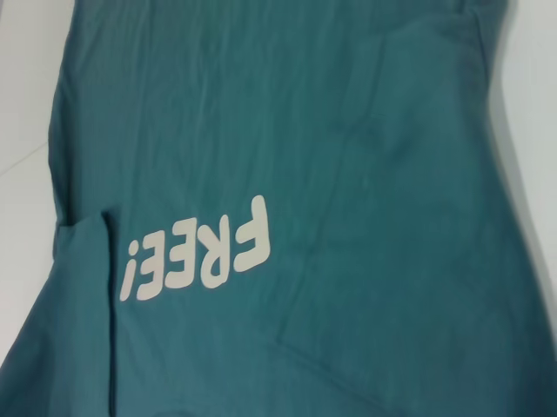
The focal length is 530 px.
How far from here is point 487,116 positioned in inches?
10.13

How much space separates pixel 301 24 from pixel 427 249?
7.68 inches

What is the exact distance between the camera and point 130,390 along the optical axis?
1.334 feet

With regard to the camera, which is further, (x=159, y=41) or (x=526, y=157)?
(x=159, y=41)

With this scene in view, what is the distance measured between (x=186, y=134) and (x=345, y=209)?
0.192 meters

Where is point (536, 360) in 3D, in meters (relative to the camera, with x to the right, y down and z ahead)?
(0.103, 0.061, 0.216)

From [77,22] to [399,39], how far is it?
520 mm

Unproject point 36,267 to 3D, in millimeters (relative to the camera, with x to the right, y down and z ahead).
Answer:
(-280, 65, 604)

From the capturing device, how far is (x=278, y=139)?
35.7cm

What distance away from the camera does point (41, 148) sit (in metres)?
0.682

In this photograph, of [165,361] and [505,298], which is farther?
[165,361]

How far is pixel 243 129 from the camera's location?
389 mm

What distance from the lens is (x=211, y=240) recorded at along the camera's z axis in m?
0.384

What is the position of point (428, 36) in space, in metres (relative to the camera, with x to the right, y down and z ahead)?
(0.079, -0.095, 0.289)

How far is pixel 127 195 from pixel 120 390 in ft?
0.557

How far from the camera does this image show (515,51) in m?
0.255

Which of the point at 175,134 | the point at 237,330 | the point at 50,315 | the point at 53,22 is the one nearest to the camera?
the point at 237,330

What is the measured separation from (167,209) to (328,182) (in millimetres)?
170

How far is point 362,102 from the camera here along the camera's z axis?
312 mm

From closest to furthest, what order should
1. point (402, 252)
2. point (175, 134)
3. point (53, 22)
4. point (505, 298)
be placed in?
point (505, 298)
point (402, 252)
point (175, 134)
point (53, 22)

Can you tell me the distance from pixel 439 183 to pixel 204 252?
0.187 metres

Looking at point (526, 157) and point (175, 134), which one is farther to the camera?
point (175, 134)

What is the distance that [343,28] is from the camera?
0.339 metres
